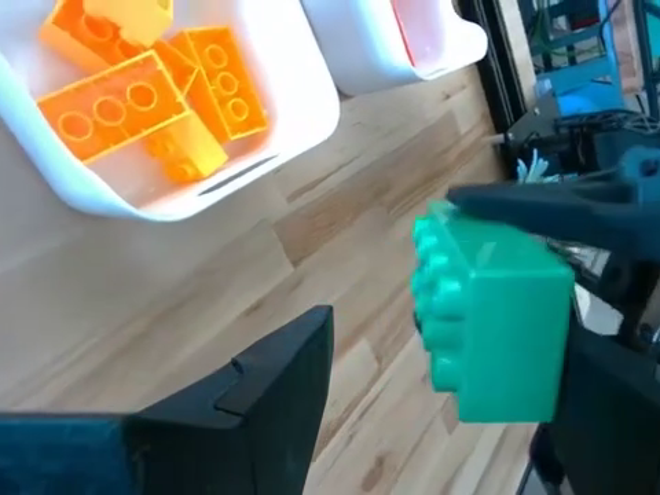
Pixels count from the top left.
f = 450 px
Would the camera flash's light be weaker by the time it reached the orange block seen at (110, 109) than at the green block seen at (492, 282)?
yes
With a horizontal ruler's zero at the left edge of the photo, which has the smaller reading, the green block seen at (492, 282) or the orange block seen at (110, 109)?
the orange block
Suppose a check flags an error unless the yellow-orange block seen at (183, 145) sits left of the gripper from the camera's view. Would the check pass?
yes
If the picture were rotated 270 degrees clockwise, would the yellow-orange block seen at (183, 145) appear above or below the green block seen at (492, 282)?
below
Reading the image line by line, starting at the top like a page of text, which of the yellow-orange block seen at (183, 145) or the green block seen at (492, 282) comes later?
the green block
